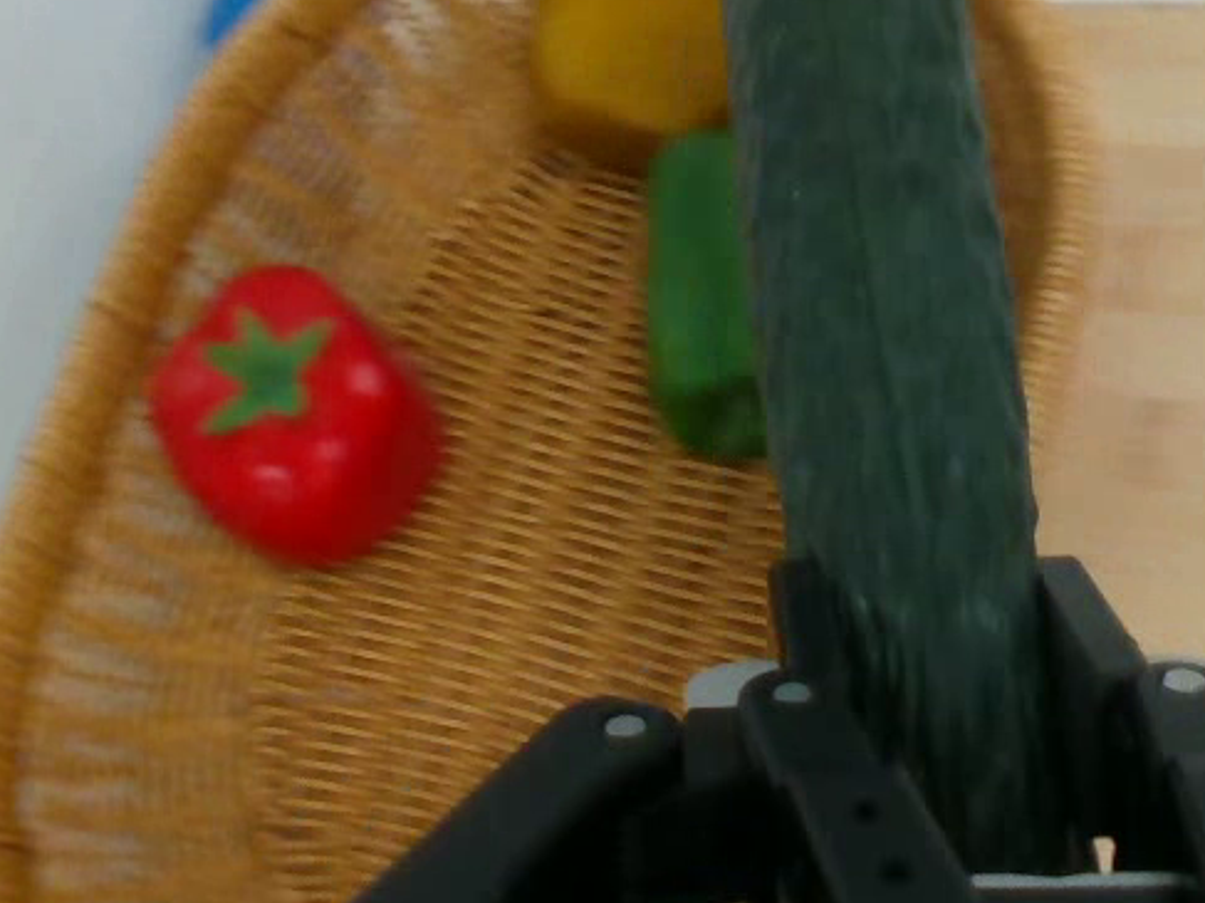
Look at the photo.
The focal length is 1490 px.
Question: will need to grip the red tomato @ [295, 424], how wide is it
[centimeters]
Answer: 7.5 centimeters

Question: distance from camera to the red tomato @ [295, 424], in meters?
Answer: 0.384 meters

